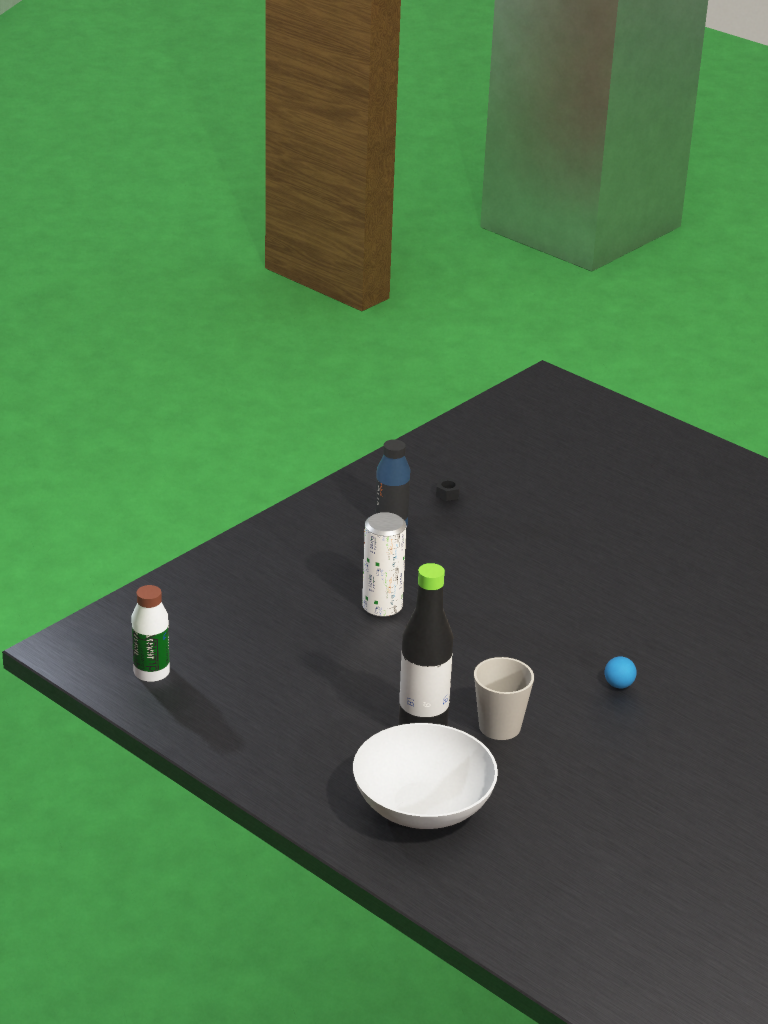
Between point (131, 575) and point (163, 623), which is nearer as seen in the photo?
point (163, 623)

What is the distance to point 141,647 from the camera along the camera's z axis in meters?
2.517

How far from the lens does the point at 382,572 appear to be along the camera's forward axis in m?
2.632

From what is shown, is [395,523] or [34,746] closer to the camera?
[395,523]

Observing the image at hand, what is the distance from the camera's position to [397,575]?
2642 millimetres

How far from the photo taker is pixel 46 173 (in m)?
6.076

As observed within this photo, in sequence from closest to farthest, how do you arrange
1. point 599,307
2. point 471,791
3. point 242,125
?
point 471,791, point 599,307, point 242,125

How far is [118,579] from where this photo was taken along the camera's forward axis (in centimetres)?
431.4

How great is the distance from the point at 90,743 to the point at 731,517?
1477 mm

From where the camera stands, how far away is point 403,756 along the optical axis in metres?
2.406

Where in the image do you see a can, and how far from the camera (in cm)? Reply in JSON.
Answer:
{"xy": [384, 564], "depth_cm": 262.5}

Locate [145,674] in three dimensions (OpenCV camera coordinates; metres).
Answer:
(-0.296, 0.202, 2.538)

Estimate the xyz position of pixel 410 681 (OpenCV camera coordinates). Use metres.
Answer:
(0.031, 0.200, 2.417)

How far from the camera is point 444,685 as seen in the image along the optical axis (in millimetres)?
2423

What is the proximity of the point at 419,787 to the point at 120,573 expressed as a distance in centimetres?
204.8

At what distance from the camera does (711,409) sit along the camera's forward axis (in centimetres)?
501.1

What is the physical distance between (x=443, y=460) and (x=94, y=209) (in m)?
3.107

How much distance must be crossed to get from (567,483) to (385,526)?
44.9cm
